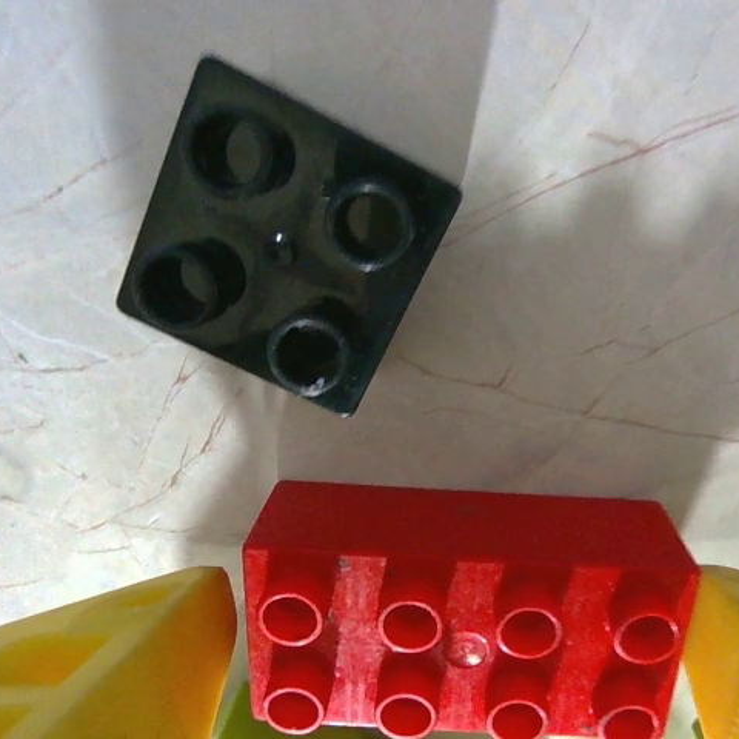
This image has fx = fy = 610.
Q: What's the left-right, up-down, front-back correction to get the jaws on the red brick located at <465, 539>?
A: Travel 0.2 centimetres to the right, 1.3 centimetres up and 0.1 centimetres back.
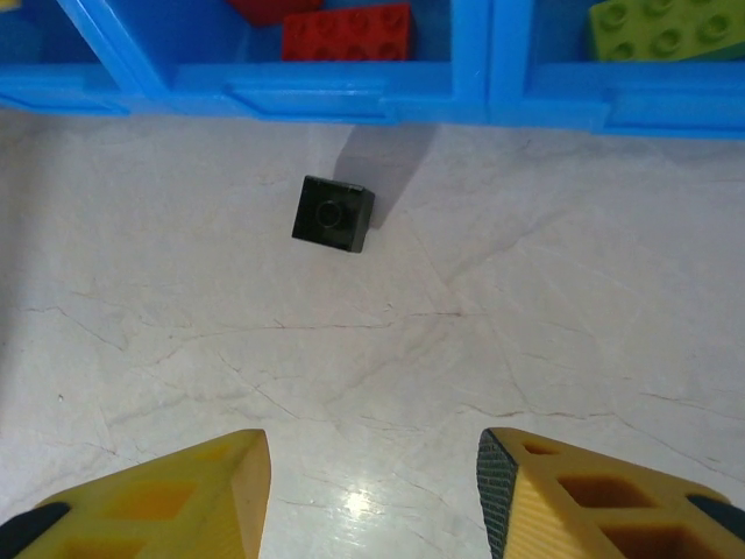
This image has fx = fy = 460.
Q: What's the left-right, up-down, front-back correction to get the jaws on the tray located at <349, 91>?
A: Travel 0.9 centimetres to the left, 6.0 centimetres up and 13.1 centimetres forward.
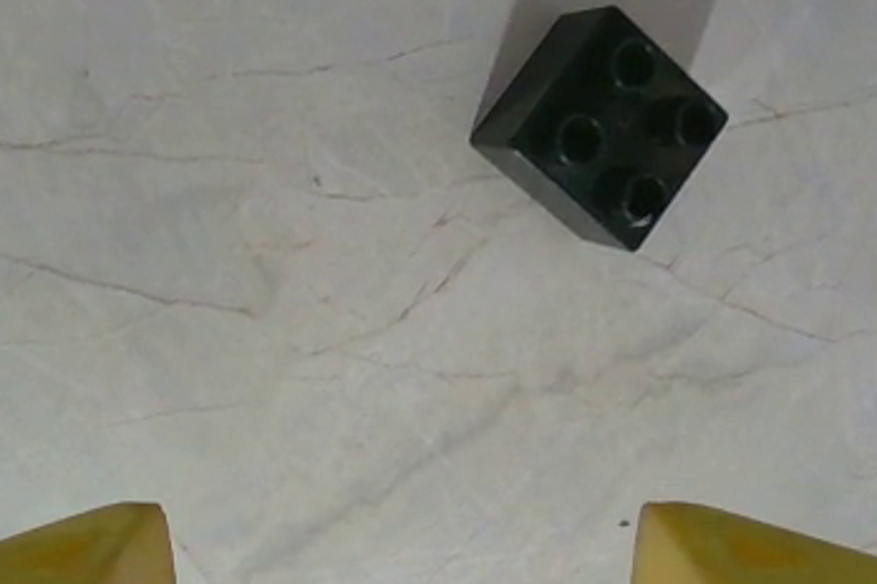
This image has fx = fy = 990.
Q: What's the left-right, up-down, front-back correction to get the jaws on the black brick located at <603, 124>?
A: Travel 3.5 centimetres to the right, 0.7 centimetres up and 9.0 centimetres forward.
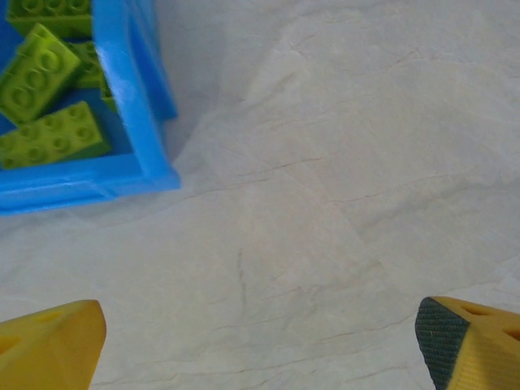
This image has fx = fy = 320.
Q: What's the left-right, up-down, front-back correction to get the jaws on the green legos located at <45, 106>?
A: Travel 14.6 centimetres to the left, 3.2 centimetres up and 15.2 centimetres forward.
